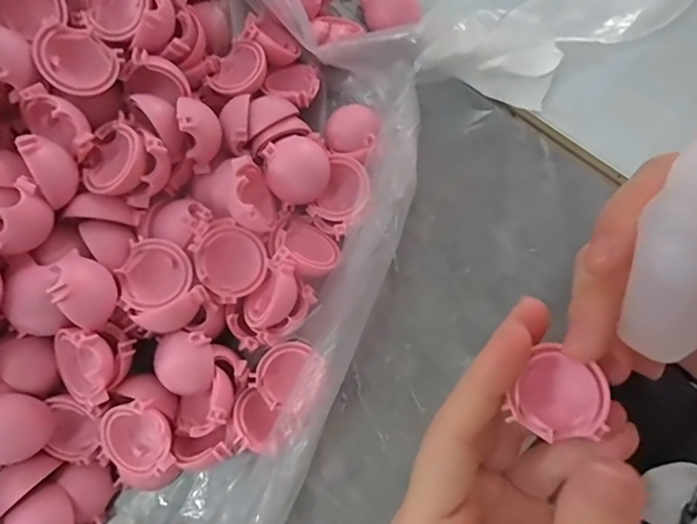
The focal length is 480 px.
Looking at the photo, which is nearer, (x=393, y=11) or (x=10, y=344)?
(x=10, y=344)

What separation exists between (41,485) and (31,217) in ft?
0.36

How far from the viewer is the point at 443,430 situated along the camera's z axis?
0.499 ft

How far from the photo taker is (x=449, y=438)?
0.496 ft

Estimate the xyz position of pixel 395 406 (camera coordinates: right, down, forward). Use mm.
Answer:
(21, 66, 218)

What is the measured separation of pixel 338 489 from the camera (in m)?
0.21

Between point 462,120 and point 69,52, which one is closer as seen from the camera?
point 69,52

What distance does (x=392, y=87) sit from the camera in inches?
9.08

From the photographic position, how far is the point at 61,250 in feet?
0.64

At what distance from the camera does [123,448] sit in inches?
7.77

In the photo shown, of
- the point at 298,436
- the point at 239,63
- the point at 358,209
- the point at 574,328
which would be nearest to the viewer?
the point at 574,328

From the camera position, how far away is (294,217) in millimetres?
223

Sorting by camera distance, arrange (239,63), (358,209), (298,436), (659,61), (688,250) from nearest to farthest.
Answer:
(688,250) < (298,436) < (358,209) < (239,63) < (659,61)

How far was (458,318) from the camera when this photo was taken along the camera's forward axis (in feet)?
0.74

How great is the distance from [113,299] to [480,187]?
0.17 metres

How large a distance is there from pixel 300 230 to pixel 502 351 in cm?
10.9

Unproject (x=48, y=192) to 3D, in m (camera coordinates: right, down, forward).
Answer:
(-0.115, -0.027, 0.183)

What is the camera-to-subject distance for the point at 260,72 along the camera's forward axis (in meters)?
0.23

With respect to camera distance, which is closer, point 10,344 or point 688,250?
point 688,250

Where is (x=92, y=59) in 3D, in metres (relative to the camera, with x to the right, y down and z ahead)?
(-0.108, -0.085, 0.203)

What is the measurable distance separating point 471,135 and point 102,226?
178 mm

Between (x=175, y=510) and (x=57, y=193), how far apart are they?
14.2cm

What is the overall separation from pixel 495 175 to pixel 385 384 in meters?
0.12
